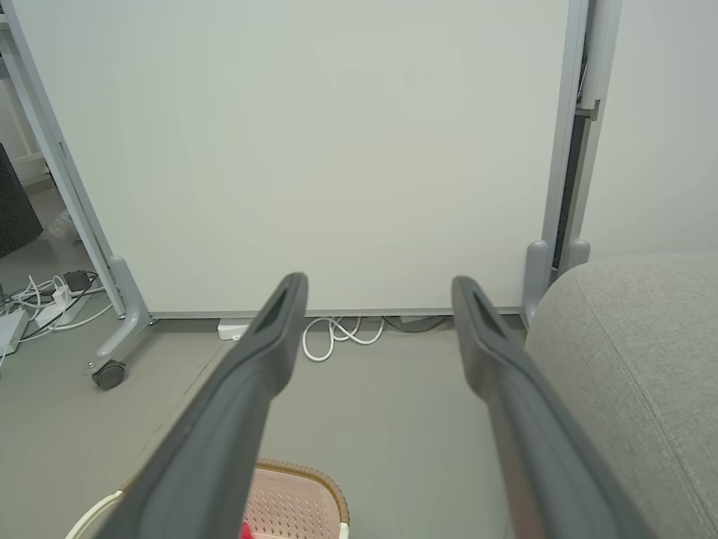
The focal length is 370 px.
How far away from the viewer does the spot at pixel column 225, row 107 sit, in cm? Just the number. 67.9
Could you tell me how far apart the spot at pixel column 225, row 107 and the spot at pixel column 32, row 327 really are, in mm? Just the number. 980
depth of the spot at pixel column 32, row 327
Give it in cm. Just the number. 112.0
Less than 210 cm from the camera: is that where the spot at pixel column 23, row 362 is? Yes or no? Yes
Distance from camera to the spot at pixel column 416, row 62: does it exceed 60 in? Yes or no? No
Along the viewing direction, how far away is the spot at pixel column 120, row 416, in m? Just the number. 0.769
